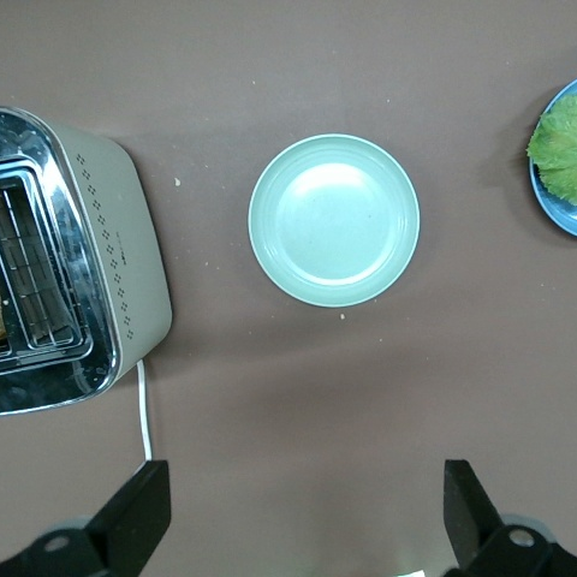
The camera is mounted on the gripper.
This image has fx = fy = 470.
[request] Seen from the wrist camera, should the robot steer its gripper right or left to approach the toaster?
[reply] Left.
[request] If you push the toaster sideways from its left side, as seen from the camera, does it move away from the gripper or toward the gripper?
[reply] Toward the gripper.
